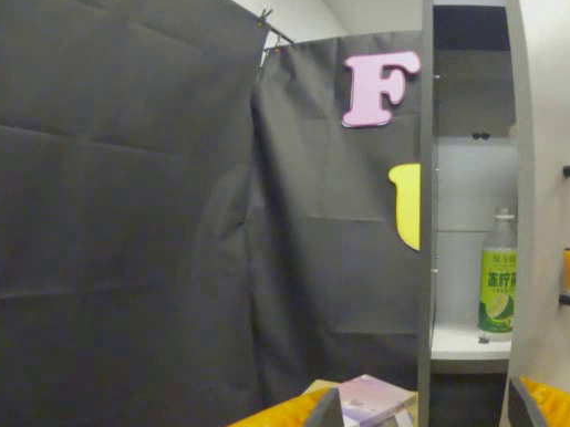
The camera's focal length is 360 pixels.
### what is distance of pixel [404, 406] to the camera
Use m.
0.675 meters

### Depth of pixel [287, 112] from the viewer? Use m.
1.289 meters

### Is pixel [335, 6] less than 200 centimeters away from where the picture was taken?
no

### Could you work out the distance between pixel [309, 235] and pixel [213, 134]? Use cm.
49.9 centimeters

